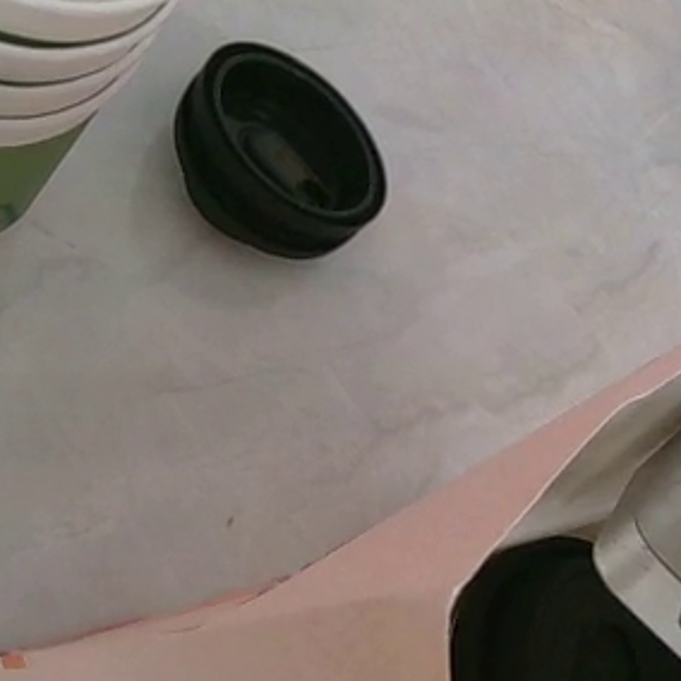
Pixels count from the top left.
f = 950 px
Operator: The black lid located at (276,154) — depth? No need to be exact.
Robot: It's 40 cm away.
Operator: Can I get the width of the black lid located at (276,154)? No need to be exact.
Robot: My estimate is 8 cm.
